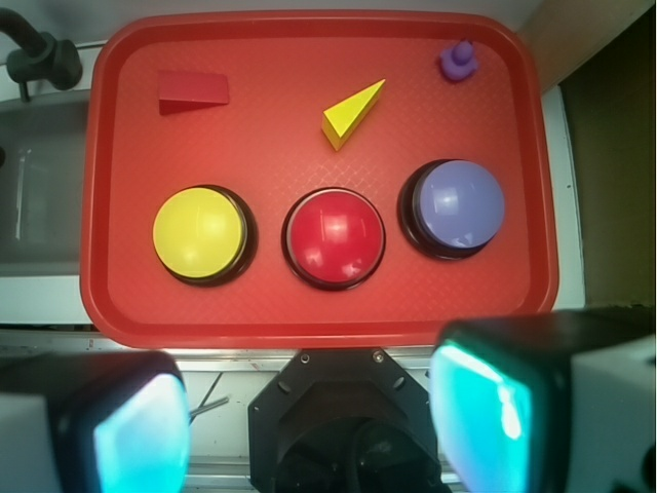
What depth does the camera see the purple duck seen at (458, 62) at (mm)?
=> 290 mm
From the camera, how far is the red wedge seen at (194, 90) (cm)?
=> 29.7 cm
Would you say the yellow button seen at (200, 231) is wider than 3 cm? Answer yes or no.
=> Yes
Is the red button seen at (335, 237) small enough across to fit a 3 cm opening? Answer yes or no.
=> No
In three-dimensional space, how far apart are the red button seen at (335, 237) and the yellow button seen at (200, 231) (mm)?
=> 103 mm
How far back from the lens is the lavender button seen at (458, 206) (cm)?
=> 25.9 cm
